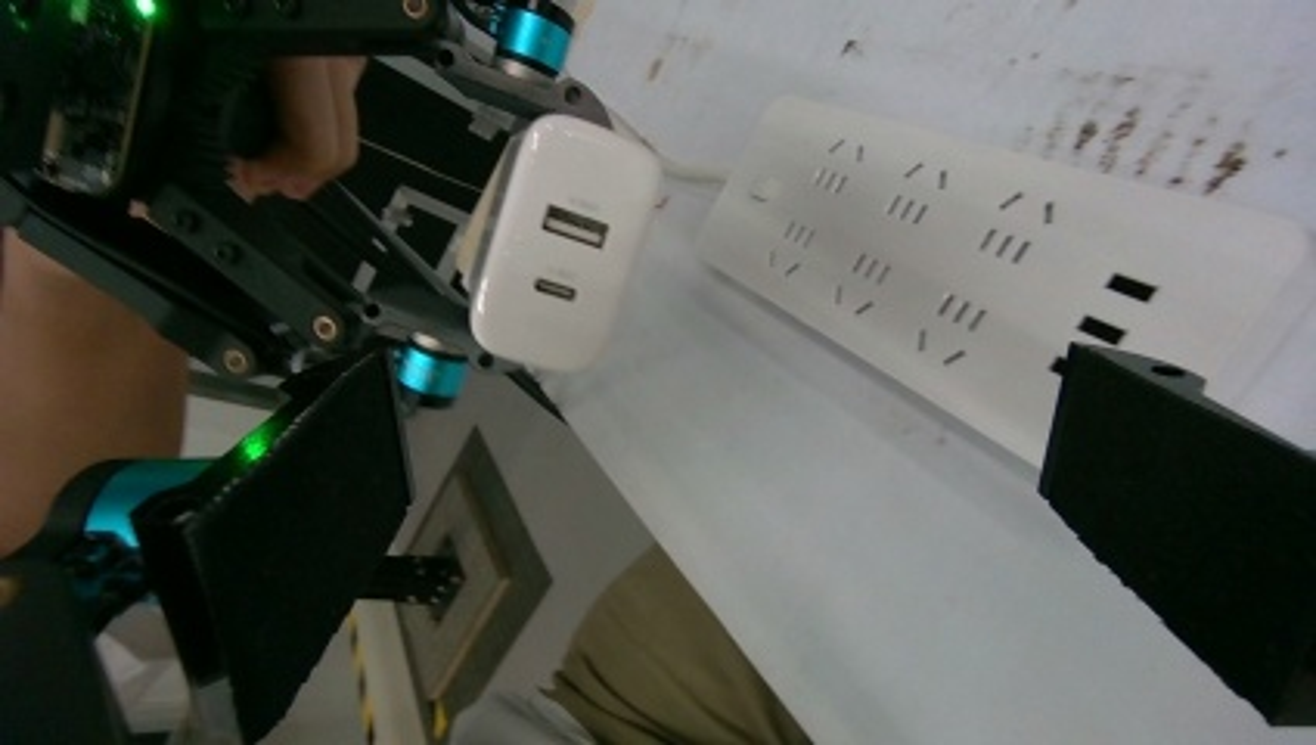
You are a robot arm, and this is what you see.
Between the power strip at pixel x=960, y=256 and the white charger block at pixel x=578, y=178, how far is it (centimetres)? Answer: 16.0
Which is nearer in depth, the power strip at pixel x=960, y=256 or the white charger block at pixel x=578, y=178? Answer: white charger block
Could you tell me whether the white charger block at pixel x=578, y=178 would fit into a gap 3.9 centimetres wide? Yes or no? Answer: Yes
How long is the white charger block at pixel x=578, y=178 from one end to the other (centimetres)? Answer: 4.7
